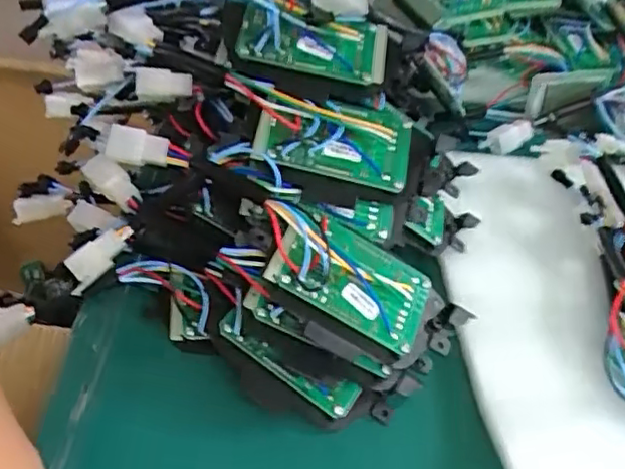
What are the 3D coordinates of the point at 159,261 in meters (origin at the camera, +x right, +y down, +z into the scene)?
(-0.084, 0.015, 0.350)

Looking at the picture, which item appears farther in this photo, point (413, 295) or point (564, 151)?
point (564, 151)

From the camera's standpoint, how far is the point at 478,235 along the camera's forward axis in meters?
0.41

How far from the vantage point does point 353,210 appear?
343 mm

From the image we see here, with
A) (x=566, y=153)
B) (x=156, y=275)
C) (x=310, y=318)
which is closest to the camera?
(x=310, y=318)

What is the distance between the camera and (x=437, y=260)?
388 mm

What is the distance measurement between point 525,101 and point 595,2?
109 mm

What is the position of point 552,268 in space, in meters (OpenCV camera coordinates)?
(0.151, 0.021, 0.405)

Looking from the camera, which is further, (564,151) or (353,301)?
(564,151)

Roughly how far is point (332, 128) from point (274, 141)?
3.2 centimetres

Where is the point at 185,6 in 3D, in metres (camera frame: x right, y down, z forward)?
(-0.076, -0.136, 0.384)

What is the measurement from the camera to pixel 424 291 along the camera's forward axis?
34.2 cm

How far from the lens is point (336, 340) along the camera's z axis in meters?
0.31

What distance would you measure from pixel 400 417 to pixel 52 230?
0.89 metres

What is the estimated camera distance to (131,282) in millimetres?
354

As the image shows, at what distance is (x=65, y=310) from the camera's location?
1.144 feet

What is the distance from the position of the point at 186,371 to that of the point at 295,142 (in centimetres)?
13.3

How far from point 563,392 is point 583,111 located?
26.2 cm

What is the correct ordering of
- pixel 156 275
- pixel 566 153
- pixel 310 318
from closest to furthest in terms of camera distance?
pixel 310 318 → pixel 156 275 → pixel 566 153

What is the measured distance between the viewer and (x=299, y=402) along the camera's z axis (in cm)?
31.9

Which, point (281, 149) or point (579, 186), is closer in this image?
point (281, 149)

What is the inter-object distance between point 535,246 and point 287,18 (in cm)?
21.3

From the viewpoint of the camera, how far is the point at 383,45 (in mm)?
366
